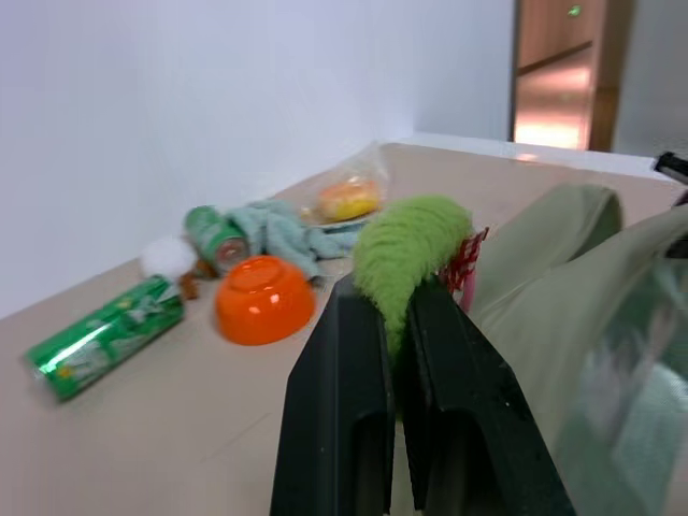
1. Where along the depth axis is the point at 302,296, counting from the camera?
The camera is 43.2 cm from the point at 302,296.
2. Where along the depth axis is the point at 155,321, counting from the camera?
The camera is 42.3 cm from the point at 155,321.
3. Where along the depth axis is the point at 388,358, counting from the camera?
The camera is 6.4 cm from the point at 388,358.
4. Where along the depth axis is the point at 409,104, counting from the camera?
The camera is 94.2 cm from the point at 409,104.
